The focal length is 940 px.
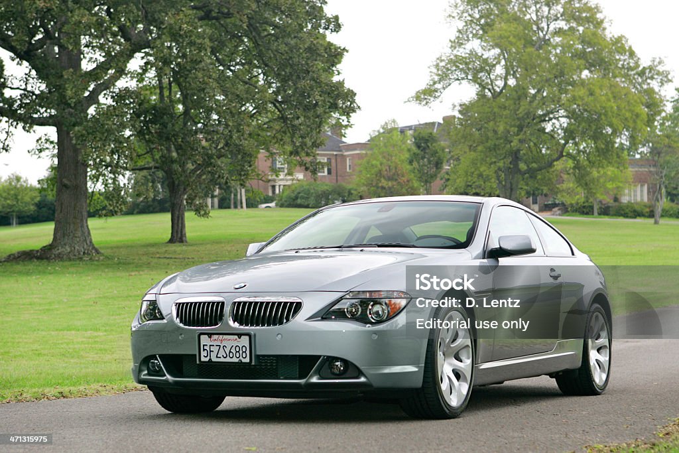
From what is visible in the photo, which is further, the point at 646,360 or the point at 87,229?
the point at 87,229

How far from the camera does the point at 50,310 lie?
771 inches

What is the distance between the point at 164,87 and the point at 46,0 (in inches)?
641

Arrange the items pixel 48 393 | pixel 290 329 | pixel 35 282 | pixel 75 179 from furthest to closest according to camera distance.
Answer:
pixel 75 179 > pixel 35 282 > pixel 48 393 > pixel 290 329

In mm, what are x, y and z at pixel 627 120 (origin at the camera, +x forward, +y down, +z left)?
(65625, -7432, -20184)

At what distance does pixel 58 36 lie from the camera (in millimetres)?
31641

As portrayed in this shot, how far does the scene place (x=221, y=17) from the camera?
33.9 m

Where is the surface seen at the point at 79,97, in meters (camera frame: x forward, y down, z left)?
(30.33, -4.19, 8.40)

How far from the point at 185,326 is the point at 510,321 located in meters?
2.49

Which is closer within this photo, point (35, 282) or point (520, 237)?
point (520, 237)

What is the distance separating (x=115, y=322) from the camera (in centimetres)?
1720

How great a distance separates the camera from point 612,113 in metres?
64.8

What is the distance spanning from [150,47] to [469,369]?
26905 millimetres

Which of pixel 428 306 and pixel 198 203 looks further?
pixel 198 203

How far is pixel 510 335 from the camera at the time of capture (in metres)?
7.14

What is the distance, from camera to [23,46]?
100ft

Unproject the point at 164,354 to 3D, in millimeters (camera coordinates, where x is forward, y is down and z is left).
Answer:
(6371, 870, 1193)

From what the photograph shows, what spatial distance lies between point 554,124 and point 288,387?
218ft

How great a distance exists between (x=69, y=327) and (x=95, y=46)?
1803cm

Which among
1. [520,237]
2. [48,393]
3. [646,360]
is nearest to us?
[520,237]

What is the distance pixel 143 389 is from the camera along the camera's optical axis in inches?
352

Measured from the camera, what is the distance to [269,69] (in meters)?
34.3

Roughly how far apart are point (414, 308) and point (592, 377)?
3.00m
